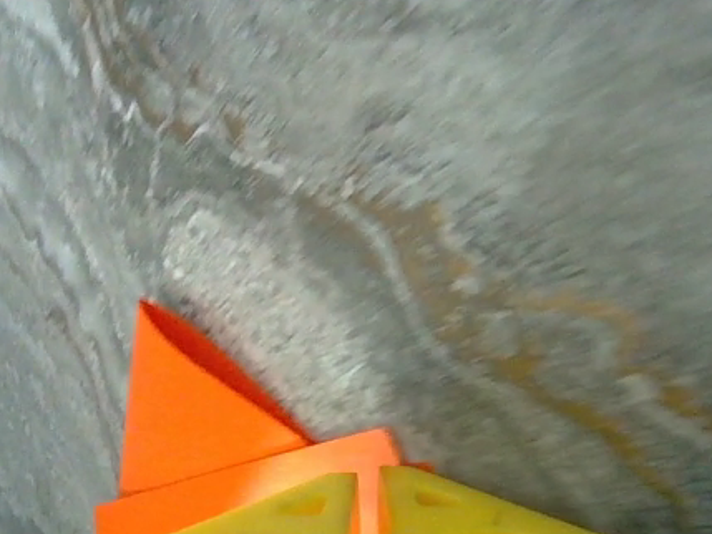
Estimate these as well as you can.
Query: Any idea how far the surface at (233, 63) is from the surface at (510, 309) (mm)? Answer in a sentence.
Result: The vector from the surface at (233, 63) to the surface at (510, 309) has a length of 59 millimetres.
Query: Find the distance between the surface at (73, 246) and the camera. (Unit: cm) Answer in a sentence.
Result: The camera is separated from the surface at (73, 246) by 15.5 centimetres.
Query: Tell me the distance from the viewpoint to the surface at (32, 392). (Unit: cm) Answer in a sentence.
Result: From the lens, the surface at (32, 392) is about 19.3 centimetres away.
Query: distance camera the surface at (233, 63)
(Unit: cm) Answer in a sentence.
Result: The distance from the camera to the surface at (233, 63) is 10.2 centimetres.
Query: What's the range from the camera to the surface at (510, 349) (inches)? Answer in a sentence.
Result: From the lens, the surface at (510, 349) is about 3.0 inches away.
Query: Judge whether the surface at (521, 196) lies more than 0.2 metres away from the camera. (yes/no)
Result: No
